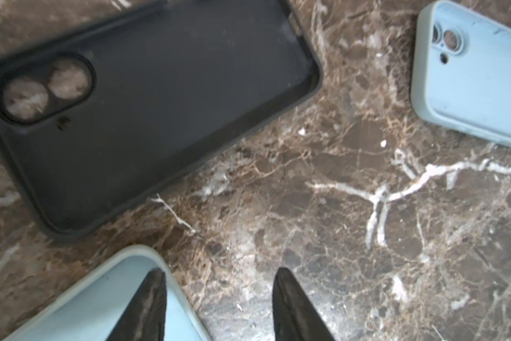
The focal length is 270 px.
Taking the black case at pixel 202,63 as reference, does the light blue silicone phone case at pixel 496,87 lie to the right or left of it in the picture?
right

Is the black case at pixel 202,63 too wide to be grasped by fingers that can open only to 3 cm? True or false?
true

